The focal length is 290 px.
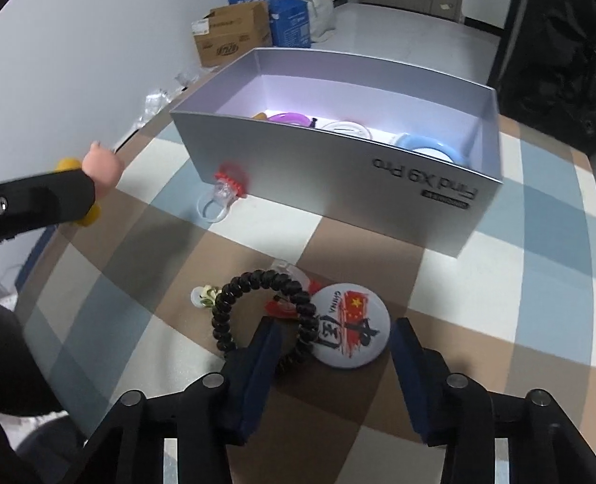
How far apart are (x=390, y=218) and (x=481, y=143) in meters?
0.078

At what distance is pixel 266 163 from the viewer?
154 mm

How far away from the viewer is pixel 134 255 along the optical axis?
17.6cm

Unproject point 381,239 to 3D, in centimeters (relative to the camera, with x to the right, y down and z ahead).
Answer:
(4.7, -0.1, 15.8)

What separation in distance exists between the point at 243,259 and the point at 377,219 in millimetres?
78

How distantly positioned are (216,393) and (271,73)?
0.223 m

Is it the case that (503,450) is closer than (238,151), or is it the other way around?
(503,450)

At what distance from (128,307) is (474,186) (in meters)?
0.197

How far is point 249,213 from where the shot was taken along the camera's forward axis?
18.1 centimetres

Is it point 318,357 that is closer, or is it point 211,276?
point 318,357

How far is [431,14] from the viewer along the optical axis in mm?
1555

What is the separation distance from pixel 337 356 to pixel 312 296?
0.107 ft

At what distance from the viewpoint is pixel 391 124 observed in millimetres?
197

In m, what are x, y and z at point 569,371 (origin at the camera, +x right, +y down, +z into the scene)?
(0.147, 0.072, 0.094)

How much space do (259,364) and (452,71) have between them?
1.440 metres

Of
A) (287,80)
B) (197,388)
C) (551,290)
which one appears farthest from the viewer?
(287,80)

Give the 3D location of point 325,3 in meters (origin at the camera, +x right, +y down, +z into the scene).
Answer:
(0.090, -1.218, 1.104)

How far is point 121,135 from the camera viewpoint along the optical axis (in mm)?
869

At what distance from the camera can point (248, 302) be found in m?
0.149

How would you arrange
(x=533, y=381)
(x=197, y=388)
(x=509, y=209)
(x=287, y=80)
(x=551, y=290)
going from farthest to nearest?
(x=287, y=80) → (x=509, y=209) → (x=551, y=290) → (x=533, y=381) → (x=197, y=388)

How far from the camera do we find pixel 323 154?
0.130m

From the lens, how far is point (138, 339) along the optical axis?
14.4 cm
